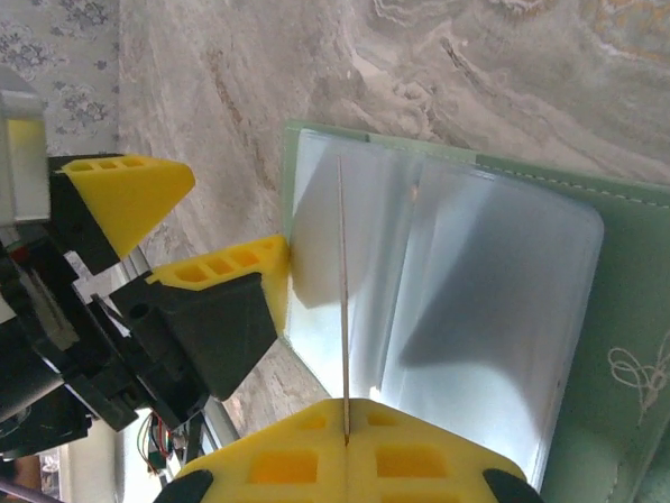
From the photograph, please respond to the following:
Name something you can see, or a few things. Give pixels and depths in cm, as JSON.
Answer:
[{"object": "open card holder", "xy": [639, 322], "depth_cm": 8.8}]

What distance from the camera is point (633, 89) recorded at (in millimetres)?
86

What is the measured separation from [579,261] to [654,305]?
0.016 m

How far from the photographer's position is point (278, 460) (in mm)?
72

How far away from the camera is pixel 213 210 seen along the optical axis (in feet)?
0.954

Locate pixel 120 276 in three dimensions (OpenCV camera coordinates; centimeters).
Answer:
(-29.0, 3.4, 59.5)

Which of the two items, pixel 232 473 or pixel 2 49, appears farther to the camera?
pixel 2 49

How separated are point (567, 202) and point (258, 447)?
0.080m

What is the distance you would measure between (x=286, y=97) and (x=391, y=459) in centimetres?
17.0

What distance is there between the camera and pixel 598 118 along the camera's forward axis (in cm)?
9.2

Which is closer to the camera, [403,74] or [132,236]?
[403,74]

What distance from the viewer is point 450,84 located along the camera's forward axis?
12.4cm

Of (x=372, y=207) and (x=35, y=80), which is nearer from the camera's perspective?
(x=372, y=207)

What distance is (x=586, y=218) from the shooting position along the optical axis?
91mm

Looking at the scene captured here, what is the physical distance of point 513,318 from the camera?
0.108 meters

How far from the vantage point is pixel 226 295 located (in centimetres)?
15.5

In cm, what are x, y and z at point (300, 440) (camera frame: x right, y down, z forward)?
(-0.6, 3.2, 7.3)

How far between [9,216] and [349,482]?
0.454 feet
